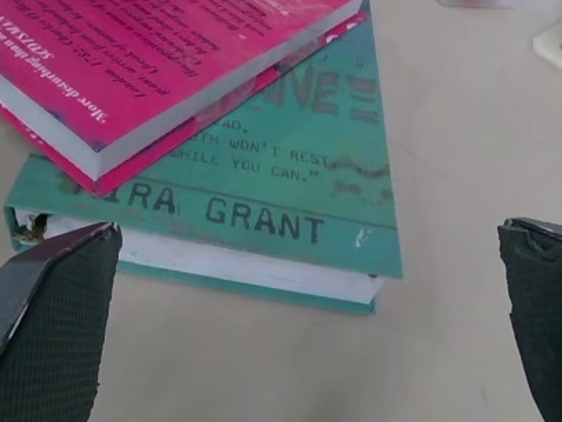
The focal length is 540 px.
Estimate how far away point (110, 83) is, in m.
0.218
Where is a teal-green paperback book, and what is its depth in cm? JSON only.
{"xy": [281, 184], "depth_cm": 23.8}
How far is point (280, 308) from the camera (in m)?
0.229
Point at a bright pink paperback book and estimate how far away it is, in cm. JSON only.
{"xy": [123, 17], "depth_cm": 24.5}
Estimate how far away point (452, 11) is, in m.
0.435
